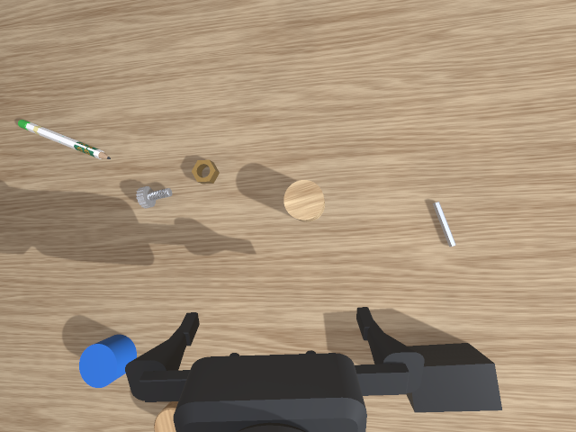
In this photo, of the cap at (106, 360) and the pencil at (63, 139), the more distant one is the pencil.
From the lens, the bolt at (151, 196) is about 262 millimeters away.
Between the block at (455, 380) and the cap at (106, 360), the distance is 264 millimeters.
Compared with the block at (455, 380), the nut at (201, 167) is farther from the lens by 73 millimeters.
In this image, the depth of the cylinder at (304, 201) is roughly 223 millimeters.
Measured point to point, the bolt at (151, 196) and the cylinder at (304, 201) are 139 millimeters apart.
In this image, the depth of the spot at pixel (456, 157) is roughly 238 millimeters.
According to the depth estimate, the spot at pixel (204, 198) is 268 millimeters from the camera.
